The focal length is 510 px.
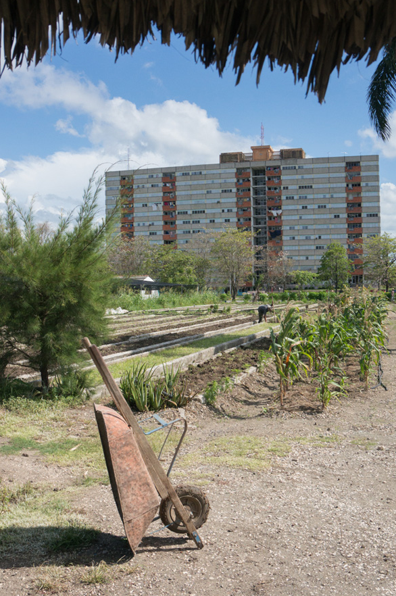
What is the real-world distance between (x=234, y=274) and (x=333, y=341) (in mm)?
46432

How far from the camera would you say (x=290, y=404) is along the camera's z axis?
24.3 ft

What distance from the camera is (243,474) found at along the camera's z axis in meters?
4.61

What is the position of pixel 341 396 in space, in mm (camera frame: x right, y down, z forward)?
(2201, 1509, 7840)

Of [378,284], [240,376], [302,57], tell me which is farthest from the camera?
[378,284]

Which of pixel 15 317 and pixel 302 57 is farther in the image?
pixel 15 317

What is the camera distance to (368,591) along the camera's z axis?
277cm

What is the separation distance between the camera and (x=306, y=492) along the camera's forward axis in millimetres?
4204

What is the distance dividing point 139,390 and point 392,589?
4.47 m

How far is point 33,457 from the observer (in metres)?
5.09

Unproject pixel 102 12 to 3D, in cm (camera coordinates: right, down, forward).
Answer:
(-45, -134, 239)

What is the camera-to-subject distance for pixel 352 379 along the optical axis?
9030 millimetres

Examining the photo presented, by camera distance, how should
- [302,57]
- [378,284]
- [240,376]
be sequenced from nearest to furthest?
[302,57]
[240,376]
[378,284]

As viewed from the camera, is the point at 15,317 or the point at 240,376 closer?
the point at 15,317

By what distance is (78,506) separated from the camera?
153 inches

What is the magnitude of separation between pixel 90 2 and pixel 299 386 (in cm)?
715

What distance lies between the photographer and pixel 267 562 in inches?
121

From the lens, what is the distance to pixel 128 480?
2.95m

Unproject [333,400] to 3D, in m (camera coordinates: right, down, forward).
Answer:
(2.01, 1.52, 7.60)

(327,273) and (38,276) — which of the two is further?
(327,273)

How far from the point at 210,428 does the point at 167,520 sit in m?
3.10

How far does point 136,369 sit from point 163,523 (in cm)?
432

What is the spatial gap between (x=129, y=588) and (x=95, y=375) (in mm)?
5339
